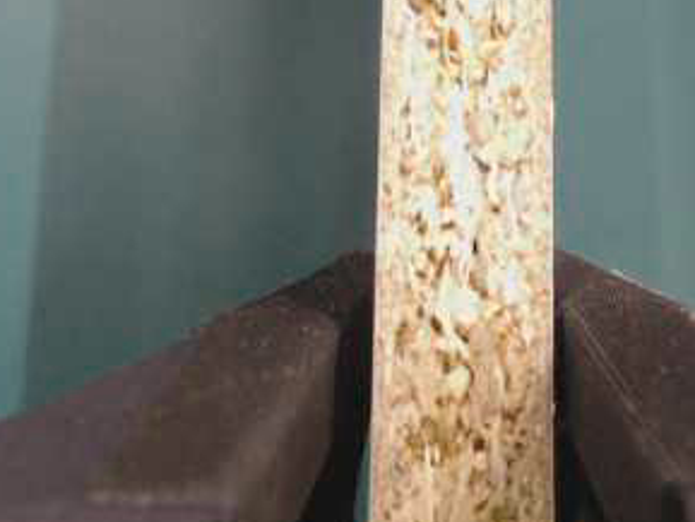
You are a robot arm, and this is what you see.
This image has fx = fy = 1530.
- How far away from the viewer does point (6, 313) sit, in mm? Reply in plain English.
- Seen from the camera, point (6, 313) lies at a depth of 179 millimetres.
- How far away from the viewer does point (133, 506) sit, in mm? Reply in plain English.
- Seen from the camera, point (133, 506) lies at a depth of 84 millimetres.
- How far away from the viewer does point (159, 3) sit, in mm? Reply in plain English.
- Seen from the camera, point (159, 3) lies at a depth of 188 millimetres.
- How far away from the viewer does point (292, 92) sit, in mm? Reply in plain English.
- Seen from the camera, point (292, 92) lies at a depth of 184 millimetres.
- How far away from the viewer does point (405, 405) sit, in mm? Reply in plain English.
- Seen from the camera, point (405, 405) lies at a depth of 134 millimetres.
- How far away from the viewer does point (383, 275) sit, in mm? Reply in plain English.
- Seen from the camera, point (383, 275) lies at a depth of 142 millimetres.
